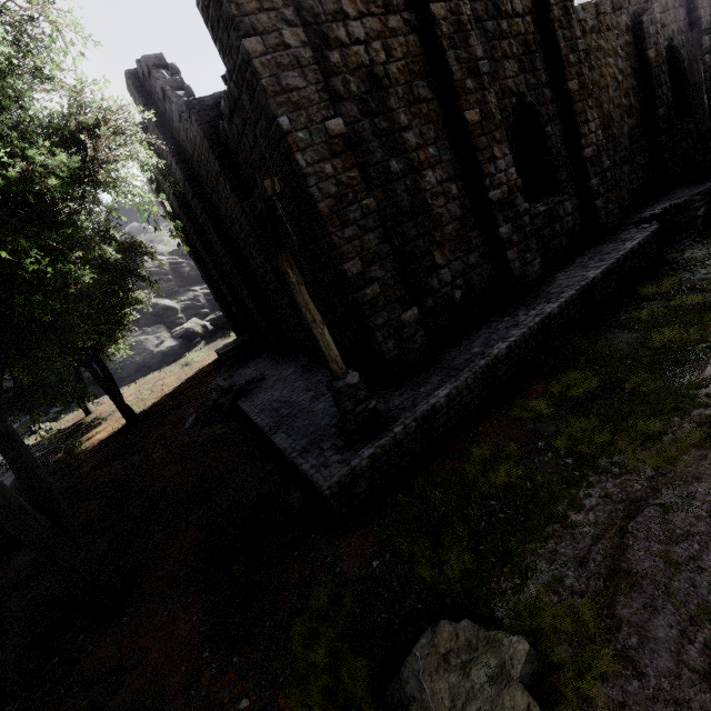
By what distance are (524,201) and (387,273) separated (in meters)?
5.54

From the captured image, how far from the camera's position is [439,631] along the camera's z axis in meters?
3.73

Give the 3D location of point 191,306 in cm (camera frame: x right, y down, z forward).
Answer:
(-1599, -482, 3469)

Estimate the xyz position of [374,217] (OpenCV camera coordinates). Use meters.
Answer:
(0.43, -3.09, 7.94)

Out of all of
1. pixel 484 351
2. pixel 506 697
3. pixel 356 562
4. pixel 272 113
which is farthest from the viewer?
pixel 484 351

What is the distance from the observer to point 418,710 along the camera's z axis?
3270 millimetres

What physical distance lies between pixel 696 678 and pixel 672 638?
10.6 inches

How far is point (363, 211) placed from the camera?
7734mm

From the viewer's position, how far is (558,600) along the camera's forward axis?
3.72m

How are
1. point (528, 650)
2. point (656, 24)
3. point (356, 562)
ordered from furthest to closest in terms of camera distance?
point (656, 24), point (356, 562), point (528, 650)

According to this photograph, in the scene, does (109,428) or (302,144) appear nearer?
(302,144)

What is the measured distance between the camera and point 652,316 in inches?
325

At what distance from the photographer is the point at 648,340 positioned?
7496mm

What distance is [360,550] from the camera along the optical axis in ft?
18.0

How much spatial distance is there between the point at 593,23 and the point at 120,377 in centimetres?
3380

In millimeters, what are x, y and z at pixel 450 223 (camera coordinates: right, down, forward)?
(2486, -3446, 9305)

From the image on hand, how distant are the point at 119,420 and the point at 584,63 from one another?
2444 centimetres

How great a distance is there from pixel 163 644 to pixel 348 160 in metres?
9.24

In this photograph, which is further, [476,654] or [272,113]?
[272,113]

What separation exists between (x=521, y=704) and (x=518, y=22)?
569 inches

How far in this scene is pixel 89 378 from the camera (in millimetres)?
28188

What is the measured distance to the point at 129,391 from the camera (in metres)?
24.9

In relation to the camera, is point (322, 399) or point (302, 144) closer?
point (302, 144)
